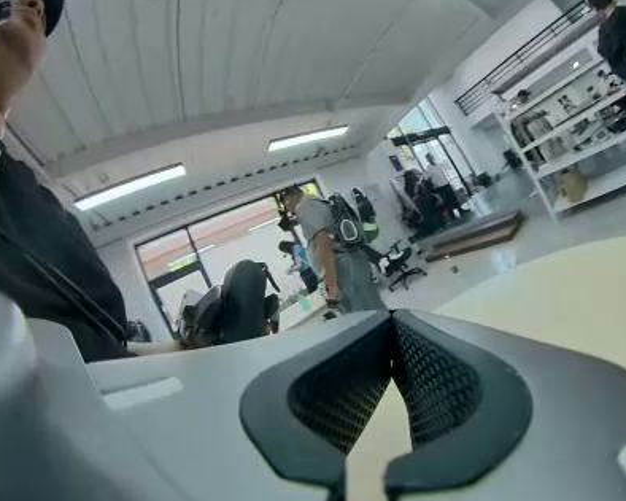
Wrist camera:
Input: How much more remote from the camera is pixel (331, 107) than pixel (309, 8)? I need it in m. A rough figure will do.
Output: Around 1.5 meters
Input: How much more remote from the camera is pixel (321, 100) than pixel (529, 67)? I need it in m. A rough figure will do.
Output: Around 1.4 meters
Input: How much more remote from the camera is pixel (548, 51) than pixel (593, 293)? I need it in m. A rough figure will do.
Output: Around 0.8 meters
